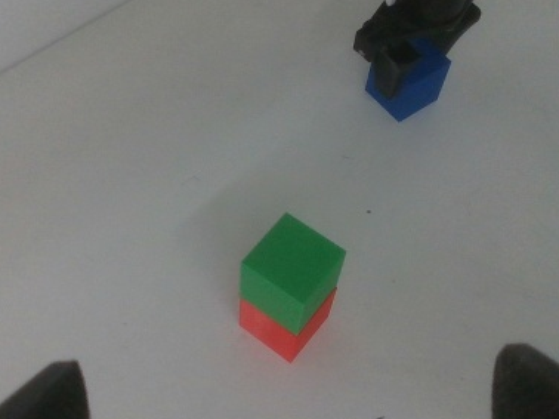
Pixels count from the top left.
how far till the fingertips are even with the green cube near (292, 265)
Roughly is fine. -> Approximately 29 cm
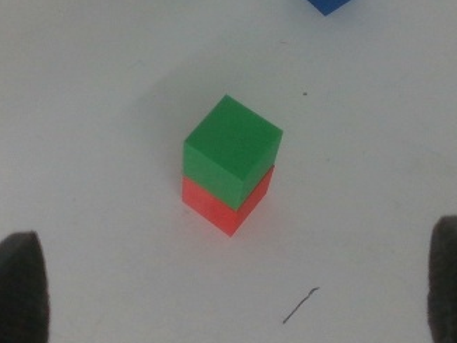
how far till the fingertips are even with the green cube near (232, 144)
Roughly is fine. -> Approximately 29 cm
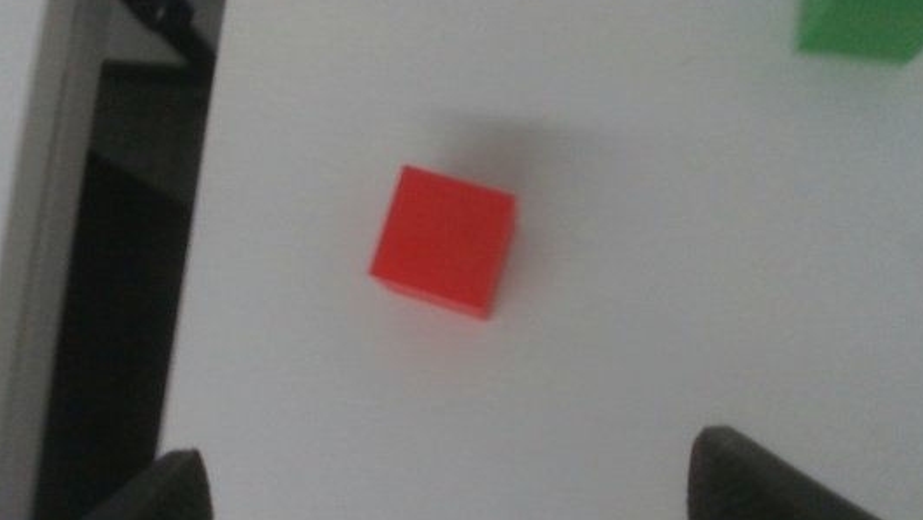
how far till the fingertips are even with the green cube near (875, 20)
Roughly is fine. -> Approximately 25 cm
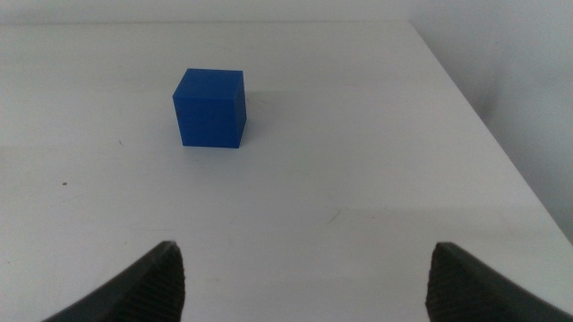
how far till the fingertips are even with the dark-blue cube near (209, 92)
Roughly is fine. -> Approximately 24 cm
